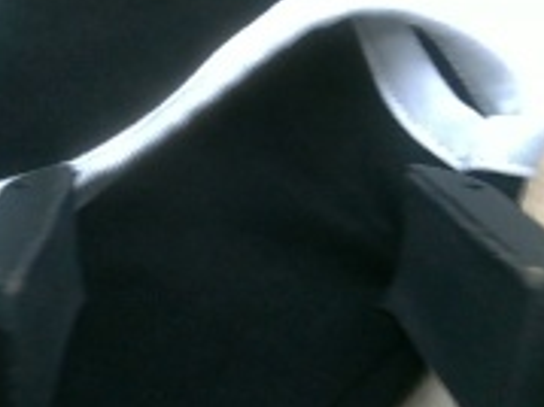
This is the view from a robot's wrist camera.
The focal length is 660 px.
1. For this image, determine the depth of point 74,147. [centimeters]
11
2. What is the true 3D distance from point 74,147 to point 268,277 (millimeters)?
42
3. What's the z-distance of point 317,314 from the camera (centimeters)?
10
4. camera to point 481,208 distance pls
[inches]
3
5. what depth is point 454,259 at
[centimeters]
8
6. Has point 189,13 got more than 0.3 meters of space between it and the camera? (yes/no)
no
